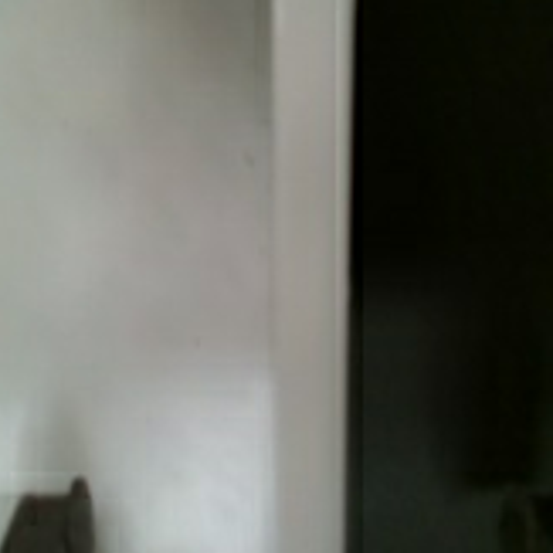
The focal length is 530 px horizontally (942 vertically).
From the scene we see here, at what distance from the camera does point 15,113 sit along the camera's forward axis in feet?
0.226

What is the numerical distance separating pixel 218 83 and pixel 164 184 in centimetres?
1.1

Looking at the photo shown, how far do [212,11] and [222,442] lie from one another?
3.7 centimetres

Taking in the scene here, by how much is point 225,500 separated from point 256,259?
2.4 cm

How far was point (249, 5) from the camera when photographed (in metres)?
0.067

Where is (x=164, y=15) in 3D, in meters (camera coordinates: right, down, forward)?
(-0.014, -0.019, 0.067)

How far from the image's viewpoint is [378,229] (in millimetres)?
82

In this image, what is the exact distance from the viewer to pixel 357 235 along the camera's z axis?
3.24 inches

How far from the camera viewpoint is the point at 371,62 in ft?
0.253

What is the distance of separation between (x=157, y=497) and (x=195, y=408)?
0.42 inches

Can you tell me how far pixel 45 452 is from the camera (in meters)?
0.081

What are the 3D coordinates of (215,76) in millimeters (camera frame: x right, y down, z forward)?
(-8, -15, 69)

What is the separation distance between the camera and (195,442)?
0.082m

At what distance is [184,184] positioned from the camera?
0.072m

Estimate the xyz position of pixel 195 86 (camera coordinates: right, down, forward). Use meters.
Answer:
(-0.011, -0.014, 0.069)

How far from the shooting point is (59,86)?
0.068 meters

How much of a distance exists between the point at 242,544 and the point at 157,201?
35 mm
